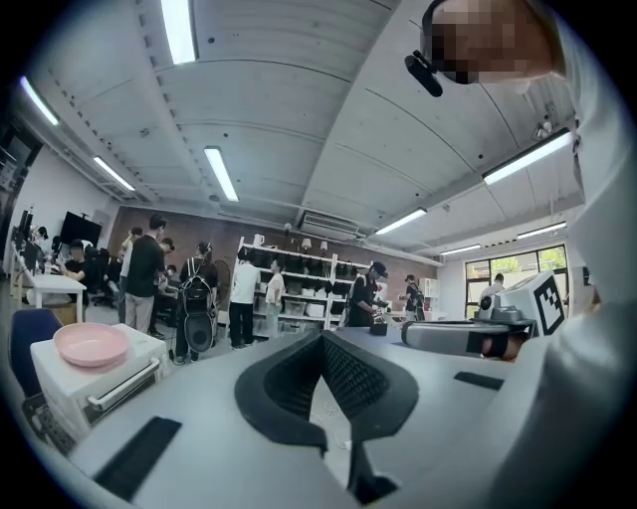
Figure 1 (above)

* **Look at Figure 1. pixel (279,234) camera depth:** 3.7 m
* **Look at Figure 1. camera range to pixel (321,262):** 3.3 m
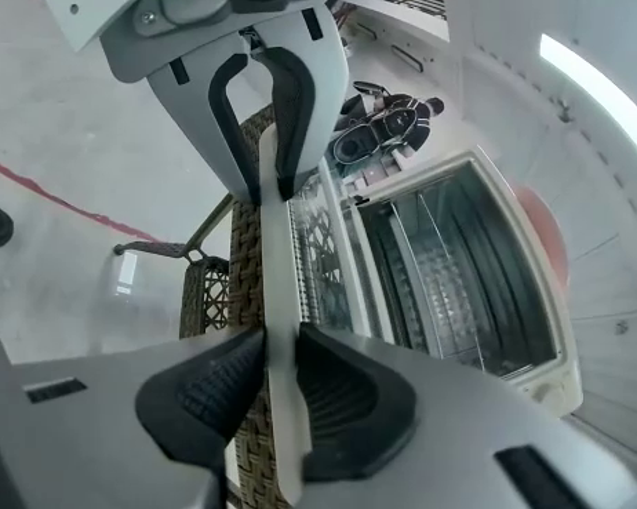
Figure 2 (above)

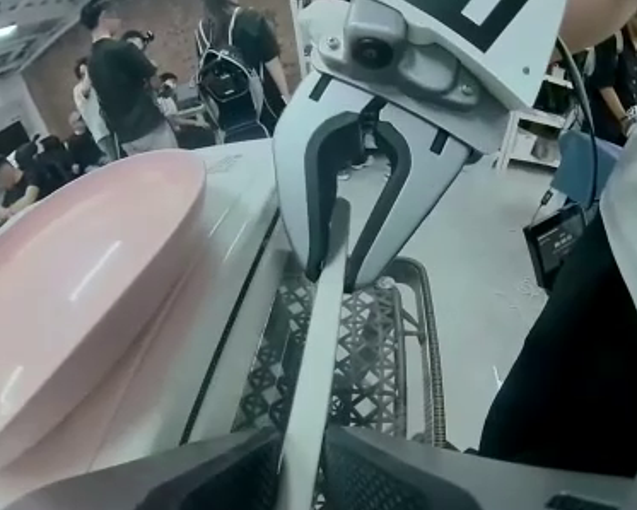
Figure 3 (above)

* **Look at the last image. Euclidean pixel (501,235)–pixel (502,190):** 0.7 m
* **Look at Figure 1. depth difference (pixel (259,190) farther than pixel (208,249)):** 1.0 m
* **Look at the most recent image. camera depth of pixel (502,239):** 1.6 m
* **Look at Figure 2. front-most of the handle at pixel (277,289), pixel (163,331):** the handle at pixel (277,289)
